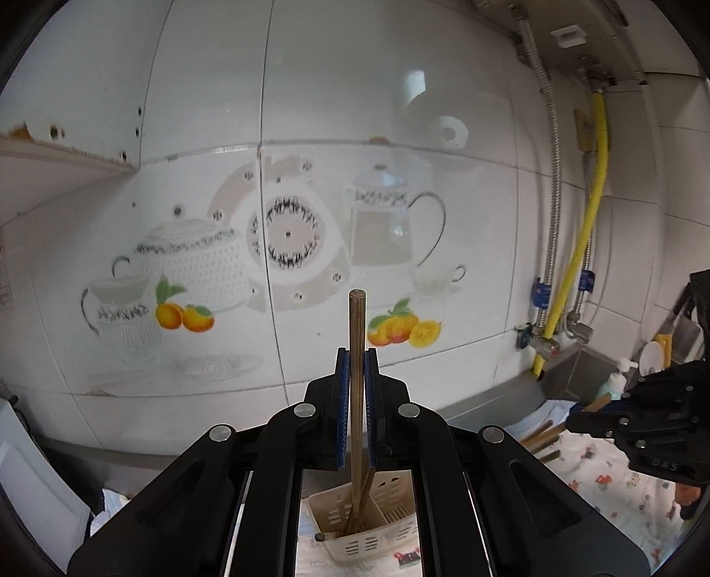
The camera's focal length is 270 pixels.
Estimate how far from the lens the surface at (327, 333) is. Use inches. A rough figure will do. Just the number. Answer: 11
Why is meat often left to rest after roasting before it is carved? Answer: Resting allows the juices to redistribute, so that less liquid is lost when the meat is carved.
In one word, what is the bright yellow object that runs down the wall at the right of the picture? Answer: Hose
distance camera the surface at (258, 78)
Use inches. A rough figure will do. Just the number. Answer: 8
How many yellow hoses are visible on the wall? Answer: One yellow hose
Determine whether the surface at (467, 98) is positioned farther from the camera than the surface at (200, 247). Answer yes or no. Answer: yes
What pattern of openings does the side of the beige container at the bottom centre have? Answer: Rows of small slots
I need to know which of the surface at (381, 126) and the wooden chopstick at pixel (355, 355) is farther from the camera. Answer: surface at (381, 126)
